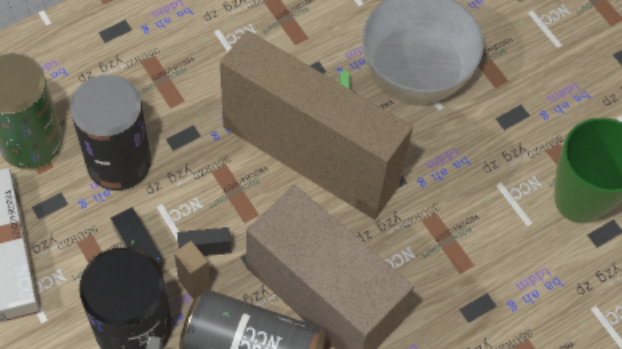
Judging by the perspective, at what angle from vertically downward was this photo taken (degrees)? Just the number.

27

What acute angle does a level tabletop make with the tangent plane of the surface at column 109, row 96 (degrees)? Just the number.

0

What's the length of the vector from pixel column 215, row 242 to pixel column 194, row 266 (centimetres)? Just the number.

6

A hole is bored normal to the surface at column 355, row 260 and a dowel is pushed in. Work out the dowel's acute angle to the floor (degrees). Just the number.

90

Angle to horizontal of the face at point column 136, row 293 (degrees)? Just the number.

0

